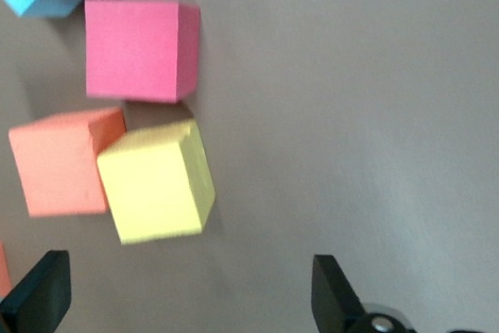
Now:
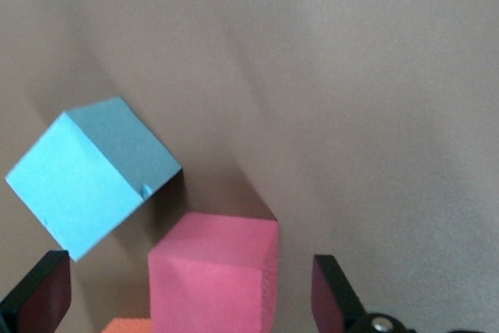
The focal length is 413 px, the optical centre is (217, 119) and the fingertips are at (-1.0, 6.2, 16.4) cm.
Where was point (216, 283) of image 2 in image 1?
[142, 18]
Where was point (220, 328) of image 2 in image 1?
[144, 57]
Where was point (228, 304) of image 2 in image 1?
[151, 35]
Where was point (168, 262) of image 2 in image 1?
[102, 5]
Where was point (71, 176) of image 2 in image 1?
out of view
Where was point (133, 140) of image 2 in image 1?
out of view
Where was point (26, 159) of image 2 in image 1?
out of view
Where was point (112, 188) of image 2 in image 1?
out of view
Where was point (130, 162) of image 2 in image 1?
out of view
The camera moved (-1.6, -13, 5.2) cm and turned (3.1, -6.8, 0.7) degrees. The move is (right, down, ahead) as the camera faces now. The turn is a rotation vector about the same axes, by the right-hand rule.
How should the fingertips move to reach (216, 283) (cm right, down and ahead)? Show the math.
In image 1: (142, 18)
Lens distortion: small
Without the rotation = (142, 18) rotated by (-3.1, 6.8, -0.7) degrees = (191, 43)
Disparity in y = 43 - 283 = -240 px
Pixels from centre = 43 - 119 = -76 px
Depth = (focal length · move down - pixels from centre · move ahead) / disparity = (413 · (-13) - (-76) · 5.2) / (-240) = (-5369 - (-395.2)) / (-240) = -4973.8 / (-240) = 20.7 cm
Right of the camera = (x - centre x) · depth / focal length = (216 - 217) · 20.7 / 413 = -0.1 cm
Down from the camera = (y - centre y) · depth / focal length = (283 - 119) · 20.7 / 413 = 8.2 cm
From the fingertips = (right, down, depth) - fingertips = (-0.1, 8.2, 20.7) - (-1.0, 6.2, 16.4) = (0.9, 2.0, 4.3) cm
Between the fingers? no
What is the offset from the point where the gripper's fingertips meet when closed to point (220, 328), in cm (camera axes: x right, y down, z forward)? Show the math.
In image 1: (144, 57)
Lens distortion: small
Without the rotation = (144, 57) rotated by (-3.1, 6.8, -0.7) degrees = (193, 81)
Disparity in y = 81 - 328 = -247 px
Pixels from centre = 81 - 119 = -38 px
Depth = (focal length · move down - pixels from centre · move ahead) / disparity = (413 · (-13) - (-38) · 5.2) / (-247) = (-5369 - (-197.6)) / (-247) = -5171.4 / (-247) = 20.9 cm
Right of the camera = (x - centre x) · depth / focal length = (220 - 217) · 20.9 / 413 = 0.2 cm
Down from the camera = (y - centre y) · depth / focal length = (328 - 119) · 20.9 / 413 = 10.6 cm
From the fingertips = (right, down, depth) - fingertips = (0.2, 10.6, 20.9) - (-1.0, 6.2, 16.4) = (1.2, 4.4, 4.5) cm
Between the fingers? no
